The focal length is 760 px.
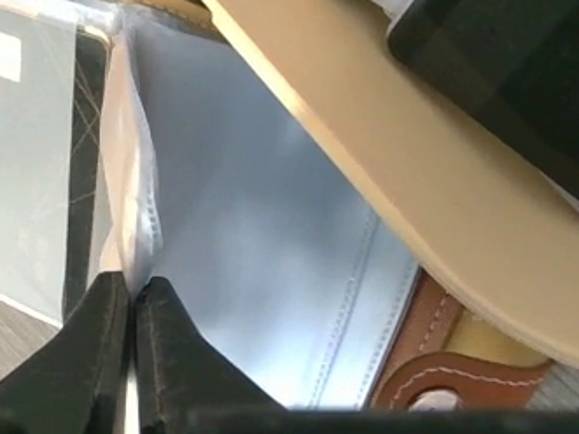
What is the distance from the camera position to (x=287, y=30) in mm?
112

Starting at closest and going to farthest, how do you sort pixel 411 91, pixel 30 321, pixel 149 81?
1. pixel 411 91
2. pixel 149 81
3. pixel 30 321

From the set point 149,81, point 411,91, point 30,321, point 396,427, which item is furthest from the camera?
point 30,321

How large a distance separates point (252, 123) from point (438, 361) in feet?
0.203

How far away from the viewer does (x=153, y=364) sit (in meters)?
0.097

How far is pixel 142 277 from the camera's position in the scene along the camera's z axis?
0.479 feet

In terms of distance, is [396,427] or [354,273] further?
[354,273]

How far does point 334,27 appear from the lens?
121 mm

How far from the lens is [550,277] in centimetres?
11.4

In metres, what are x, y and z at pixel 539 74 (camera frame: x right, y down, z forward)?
(0.036, -0.021, 0.119)

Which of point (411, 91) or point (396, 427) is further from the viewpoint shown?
point (411, 91)

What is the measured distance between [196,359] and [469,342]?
0.257 feet

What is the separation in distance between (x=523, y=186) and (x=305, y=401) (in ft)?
0.270

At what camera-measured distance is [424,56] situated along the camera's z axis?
0.410ft

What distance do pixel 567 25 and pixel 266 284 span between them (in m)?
0.084

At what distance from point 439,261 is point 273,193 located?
61 millimetres

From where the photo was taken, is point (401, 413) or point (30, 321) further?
point (30, 321)

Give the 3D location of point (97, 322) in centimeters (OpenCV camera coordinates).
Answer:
(-2.9, 1.6, 11.0)

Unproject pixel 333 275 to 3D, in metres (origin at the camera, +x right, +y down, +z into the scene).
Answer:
(0.008, 0.012, 0.165)

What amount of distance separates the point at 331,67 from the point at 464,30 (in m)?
0.022

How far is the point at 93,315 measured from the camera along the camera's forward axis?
0.374ft

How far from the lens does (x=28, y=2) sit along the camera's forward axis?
0.160 metres

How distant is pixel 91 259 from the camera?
188 millimetres
